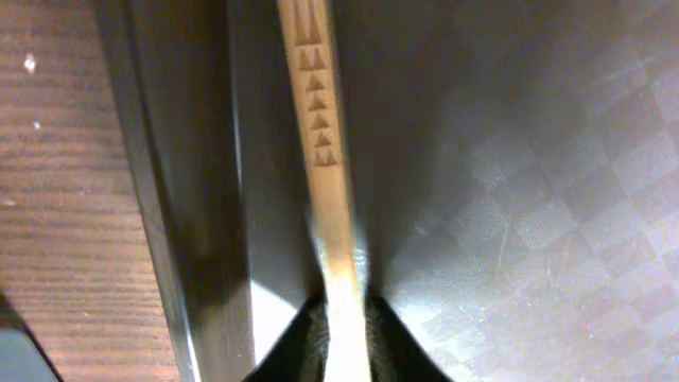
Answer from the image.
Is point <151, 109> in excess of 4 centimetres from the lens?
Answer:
yes
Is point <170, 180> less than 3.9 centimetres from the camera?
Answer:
no
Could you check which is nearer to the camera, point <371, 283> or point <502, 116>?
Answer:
point <502, 116>
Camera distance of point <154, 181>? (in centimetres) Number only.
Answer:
6.9
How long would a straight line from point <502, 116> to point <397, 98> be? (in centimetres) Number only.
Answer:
2.3
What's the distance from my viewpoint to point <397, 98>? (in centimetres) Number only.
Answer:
6.8
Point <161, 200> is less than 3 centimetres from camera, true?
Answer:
no
